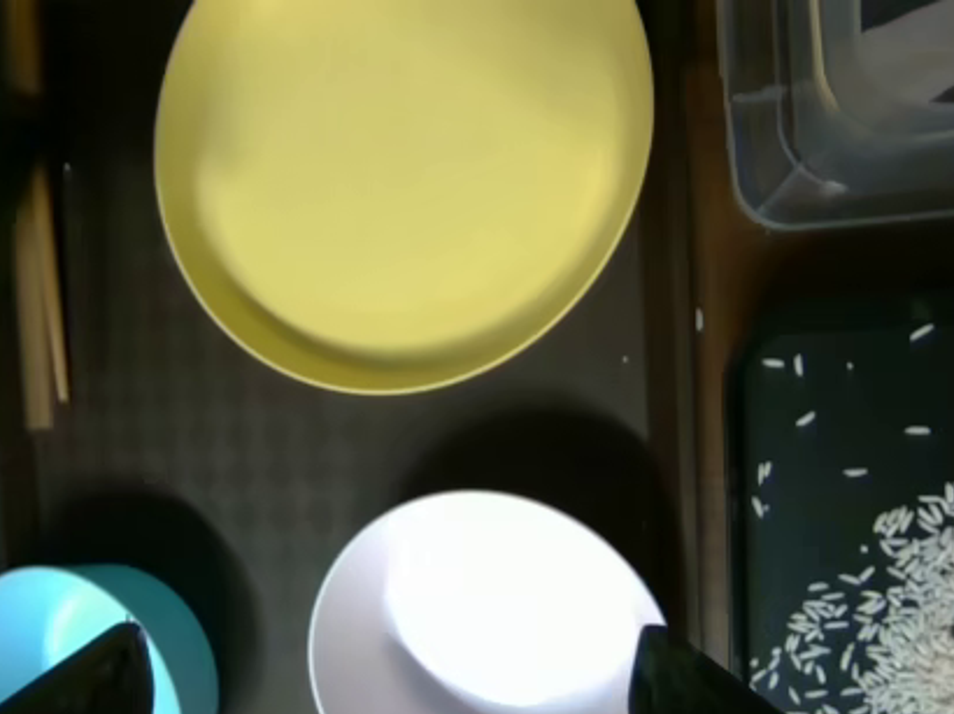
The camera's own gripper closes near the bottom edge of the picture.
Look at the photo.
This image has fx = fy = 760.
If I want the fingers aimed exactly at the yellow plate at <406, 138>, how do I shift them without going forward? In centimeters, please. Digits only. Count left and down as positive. (-0.8, -4.8)
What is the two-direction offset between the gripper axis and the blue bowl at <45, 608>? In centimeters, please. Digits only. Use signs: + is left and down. (15.2, 14.7)
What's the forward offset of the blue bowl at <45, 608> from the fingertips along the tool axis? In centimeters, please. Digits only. 19.7
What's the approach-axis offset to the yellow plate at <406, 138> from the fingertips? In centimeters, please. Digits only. 22.7
